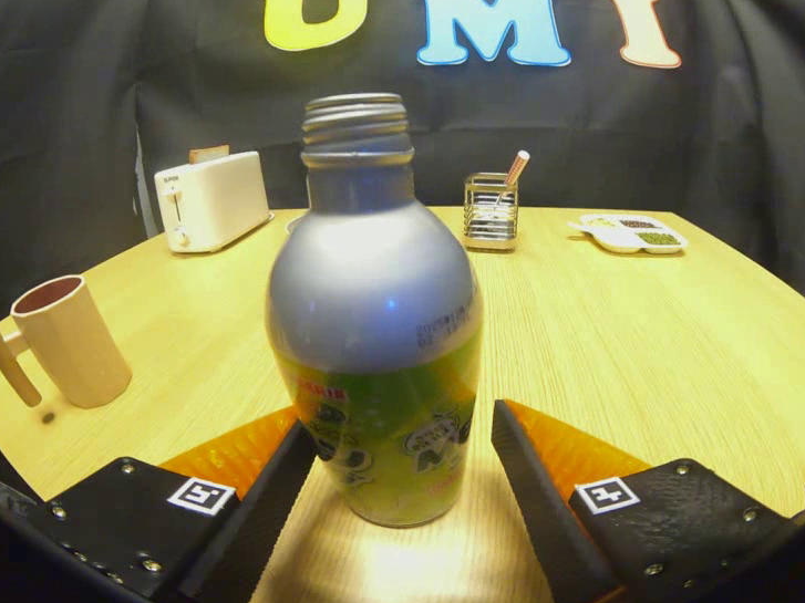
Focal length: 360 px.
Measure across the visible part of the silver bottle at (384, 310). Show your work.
Actual span: about 5.6 cm
Opposite edges: (267, 310), (481, 310)
Apparent span = 481 - 267 = 214 px
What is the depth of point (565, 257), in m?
0.428
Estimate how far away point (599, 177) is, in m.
0.689
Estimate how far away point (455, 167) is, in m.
0.754
